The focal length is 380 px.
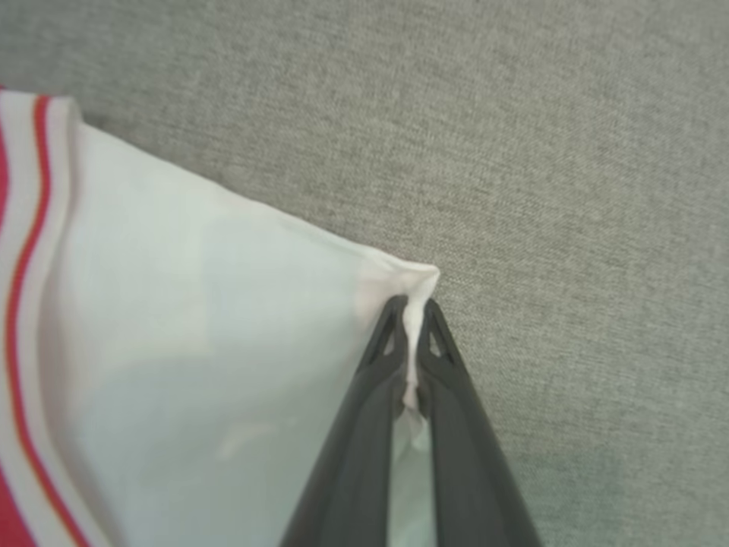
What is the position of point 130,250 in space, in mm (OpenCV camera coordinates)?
(-52, -5, 86)

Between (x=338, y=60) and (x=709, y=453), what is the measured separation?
159 mm

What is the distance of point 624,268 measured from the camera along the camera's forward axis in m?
0.100

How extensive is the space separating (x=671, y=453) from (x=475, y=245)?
0.090 metres

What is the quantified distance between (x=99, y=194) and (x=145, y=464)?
0.062 m

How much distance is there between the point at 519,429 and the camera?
0.099 metres

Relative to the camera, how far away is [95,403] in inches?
3.45

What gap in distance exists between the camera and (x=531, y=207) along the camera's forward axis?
0.318 ft

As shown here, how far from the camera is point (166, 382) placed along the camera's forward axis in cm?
8.9

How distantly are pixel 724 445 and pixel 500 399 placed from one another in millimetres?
81

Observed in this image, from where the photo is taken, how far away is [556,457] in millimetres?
100

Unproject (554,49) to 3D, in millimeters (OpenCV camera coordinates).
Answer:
(52, -62, 97)

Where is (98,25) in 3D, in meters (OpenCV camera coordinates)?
(-0.059, -0.055, 0.084)

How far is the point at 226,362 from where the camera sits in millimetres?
90

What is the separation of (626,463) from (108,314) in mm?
143

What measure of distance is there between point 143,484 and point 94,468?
0.011 metres

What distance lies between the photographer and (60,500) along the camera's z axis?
0.087 metres

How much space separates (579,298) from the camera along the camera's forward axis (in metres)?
0.099
